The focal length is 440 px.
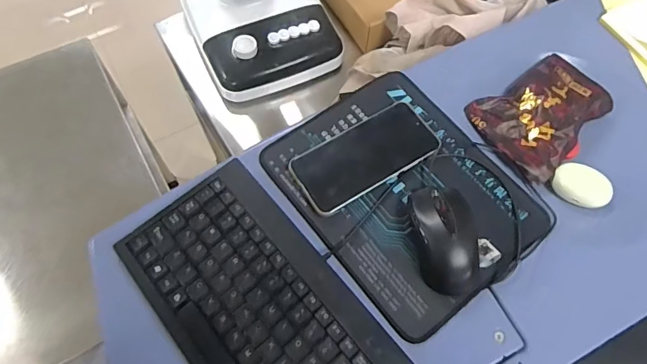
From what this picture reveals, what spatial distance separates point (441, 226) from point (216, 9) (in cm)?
70.9

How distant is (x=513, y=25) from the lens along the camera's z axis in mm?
575

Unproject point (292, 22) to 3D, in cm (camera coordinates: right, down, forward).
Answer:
(-6.0, -31.0, 85.1)

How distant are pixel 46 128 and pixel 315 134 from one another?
60.3 centimetres

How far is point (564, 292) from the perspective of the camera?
17.02 inches

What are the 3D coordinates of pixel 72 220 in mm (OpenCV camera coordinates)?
(-417, 64, 734)

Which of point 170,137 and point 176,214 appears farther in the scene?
point 170,137

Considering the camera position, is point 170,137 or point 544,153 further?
point 170,137

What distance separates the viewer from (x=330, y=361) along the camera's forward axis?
0.38 meters

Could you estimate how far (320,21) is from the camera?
2.866 ft

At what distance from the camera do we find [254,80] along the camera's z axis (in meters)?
0.84

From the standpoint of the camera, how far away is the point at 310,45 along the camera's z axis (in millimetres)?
855

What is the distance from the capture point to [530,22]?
0.58m

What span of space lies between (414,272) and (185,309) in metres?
0.22

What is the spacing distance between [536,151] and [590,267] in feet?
0.46

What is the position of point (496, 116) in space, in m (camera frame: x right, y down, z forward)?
(0.207, -0.079, 0.524)

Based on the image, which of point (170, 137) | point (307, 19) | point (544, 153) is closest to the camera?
point (544, 153)

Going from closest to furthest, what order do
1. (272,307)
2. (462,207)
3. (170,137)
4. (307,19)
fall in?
(272,307) → (462,207) → (307,19) → (170,137)

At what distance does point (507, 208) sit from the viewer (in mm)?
466

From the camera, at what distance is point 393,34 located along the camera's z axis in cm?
84.5

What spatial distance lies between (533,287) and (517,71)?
0.27 meters

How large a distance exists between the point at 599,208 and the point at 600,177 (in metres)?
0.04
